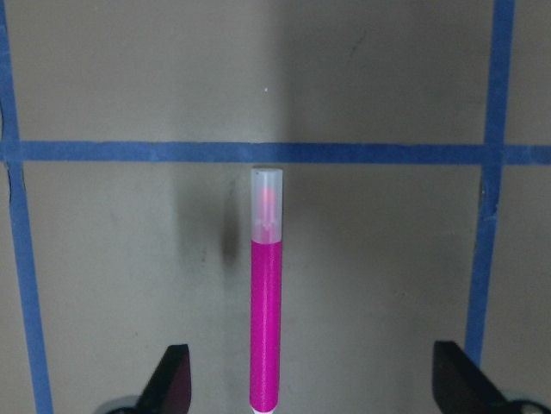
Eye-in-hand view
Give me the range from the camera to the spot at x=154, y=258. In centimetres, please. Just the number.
21.1
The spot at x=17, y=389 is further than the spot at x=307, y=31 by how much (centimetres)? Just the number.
3.8
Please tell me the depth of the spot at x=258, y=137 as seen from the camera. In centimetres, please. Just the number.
19.8
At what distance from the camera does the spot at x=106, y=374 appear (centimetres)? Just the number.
22.4
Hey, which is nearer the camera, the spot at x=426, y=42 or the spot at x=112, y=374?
spot at x=426, y=42
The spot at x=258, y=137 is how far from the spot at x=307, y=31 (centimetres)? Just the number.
5.4
